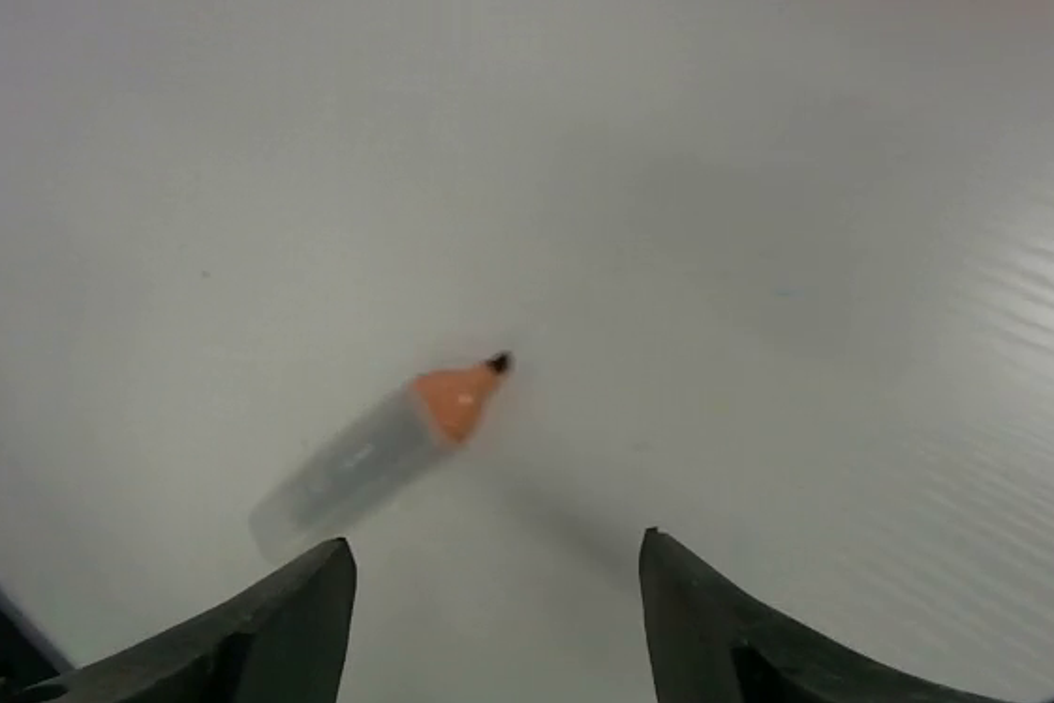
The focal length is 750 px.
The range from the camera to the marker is 22 cm.
